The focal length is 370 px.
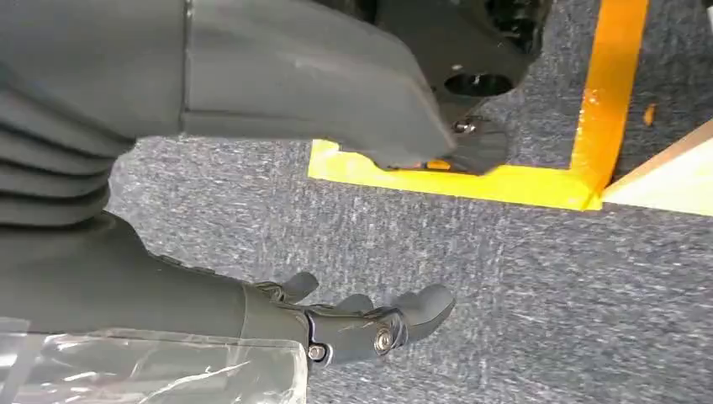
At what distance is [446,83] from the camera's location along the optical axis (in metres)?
0.27

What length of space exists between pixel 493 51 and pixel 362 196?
1.613 ft

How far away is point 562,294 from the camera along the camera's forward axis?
1.852ft

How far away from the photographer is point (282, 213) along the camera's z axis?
0.76m

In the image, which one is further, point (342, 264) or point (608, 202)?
point (342, 264)

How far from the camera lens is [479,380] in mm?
602

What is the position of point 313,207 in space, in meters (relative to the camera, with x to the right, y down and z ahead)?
(-0.089, 0.006, 0.737)

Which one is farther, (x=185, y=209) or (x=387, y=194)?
(x=185, y=209)

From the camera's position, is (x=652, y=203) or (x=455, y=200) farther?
(x=455, y=200)

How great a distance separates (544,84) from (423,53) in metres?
0.47

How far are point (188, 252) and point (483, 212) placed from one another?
2.162 ft

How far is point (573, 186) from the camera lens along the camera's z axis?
22.44 inches

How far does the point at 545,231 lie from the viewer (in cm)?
58.1

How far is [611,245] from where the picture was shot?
54.5 cm

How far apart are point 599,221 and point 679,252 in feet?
0.35

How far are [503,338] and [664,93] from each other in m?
0.44

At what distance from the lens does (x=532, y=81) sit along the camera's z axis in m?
0.60

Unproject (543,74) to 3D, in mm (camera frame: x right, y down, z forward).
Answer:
(309, -216, 599)

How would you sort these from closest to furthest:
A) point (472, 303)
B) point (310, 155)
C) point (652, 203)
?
point (652, 203)
point (472, 303)
point (310, 155)

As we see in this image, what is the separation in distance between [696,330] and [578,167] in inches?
10.74

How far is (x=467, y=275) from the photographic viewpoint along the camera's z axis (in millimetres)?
622

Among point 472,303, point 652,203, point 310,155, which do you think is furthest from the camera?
point 310,155

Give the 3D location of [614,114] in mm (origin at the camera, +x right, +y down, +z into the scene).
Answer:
(396, -138, 555)
